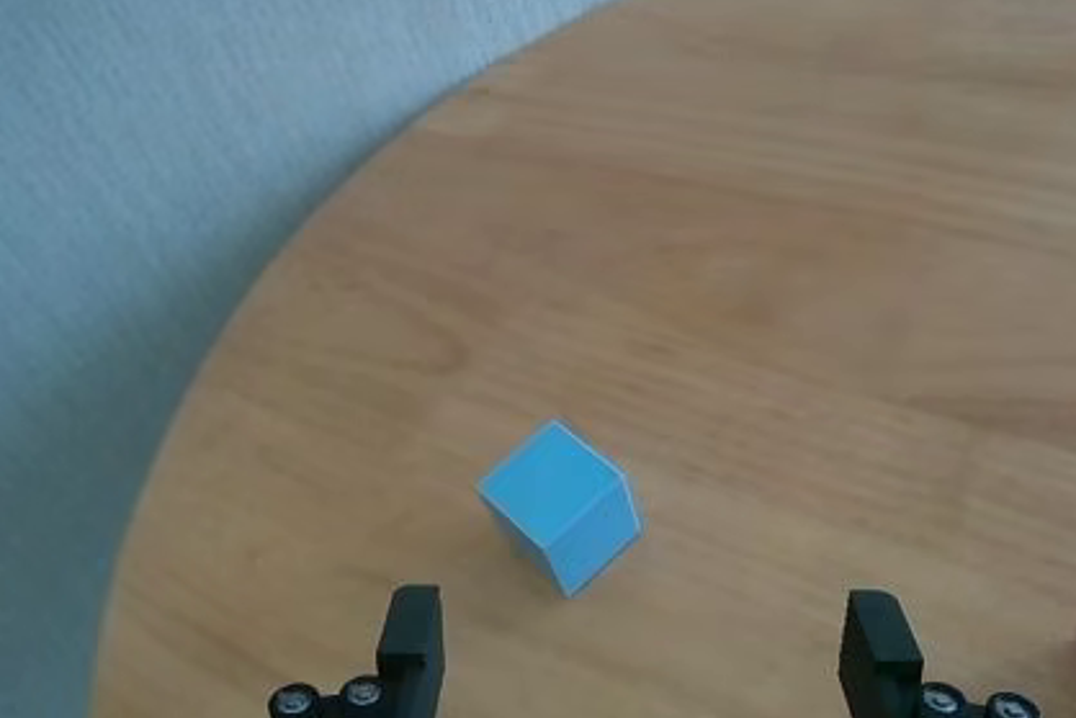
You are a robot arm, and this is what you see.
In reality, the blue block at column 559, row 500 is 3.5 centimetres wide.
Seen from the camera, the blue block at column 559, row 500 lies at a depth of 27.4 centimetres.
